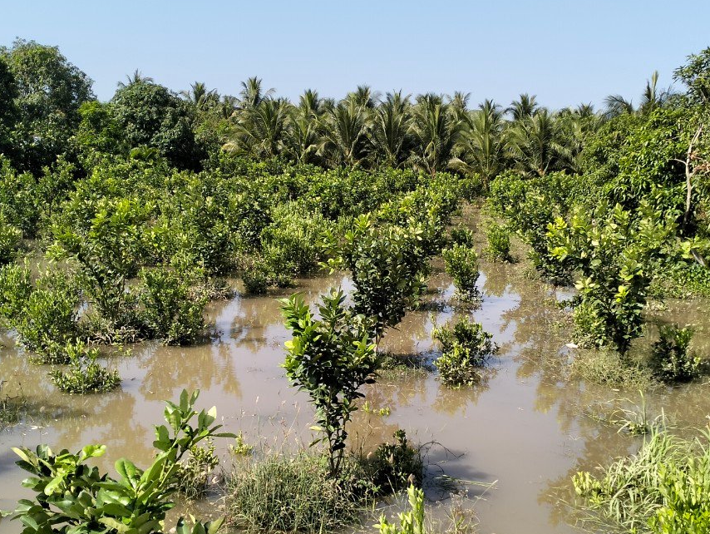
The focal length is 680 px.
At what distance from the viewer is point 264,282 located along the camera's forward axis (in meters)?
13.8

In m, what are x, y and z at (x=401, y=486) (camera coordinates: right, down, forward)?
(0.41, 1.92, 5.91)

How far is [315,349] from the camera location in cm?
552

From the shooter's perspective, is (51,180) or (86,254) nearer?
(86,254)

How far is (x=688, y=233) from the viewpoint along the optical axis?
14902 millimetres

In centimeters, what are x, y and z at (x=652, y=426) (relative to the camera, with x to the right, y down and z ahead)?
(281, 150, 634)

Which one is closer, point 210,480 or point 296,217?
point 210,480

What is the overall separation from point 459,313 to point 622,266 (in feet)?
14.2

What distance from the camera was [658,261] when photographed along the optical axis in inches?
520

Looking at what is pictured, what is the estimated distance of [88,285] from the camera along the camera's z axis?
415 inches

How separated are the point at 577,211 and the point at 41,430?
280 inches

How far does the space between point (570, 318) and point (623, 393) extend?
3.55 meters

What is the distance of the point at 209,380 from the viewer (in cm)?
906

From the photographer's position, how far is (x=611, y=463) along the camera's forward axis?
6.17 m

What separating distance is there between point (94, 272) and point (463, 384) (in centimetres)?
590

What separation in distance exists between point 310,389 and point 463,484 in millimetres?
1769

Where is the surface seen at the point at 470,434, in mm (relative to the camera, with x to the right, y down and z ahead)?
(1262, 1834, 7377)

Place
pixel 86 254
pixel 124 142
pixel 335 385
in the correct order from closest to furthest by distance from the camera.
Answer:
pixel 335 385, pixel 86 254, pixel 124 142

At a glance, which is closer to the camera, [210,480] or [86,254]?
[210,480]

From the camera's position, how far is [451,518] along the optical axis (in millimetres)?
5466

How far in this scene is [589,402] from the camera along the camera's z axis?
8.14 meters

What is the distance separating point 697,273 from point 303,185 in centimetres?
1306

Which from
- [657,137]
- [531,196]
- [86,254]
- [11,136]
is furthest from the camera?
[11,136]
